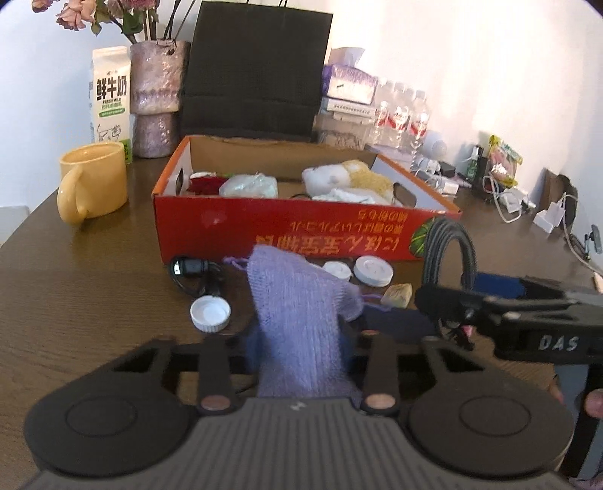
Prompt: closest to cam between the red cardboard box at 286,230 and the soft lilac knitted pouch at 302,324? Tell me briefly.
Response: The soft lilac knitted pouch sits closer.

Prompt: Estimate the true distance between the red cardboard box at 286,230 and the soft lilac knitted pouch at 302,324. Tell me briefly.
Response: My estimate is 5.6 in.

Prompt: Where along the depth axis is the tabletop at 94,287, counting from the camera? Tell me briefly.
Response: I'd estimate 8.0 in.

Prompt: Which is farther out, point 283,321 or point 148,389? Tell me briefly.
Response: Point 283,321 is farther.

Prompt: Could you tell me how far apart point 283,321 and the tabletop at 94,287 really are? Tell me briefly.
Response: I get 7.7 in.

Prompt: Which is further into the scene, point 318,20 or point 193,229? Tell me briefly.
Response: Point 318,20.

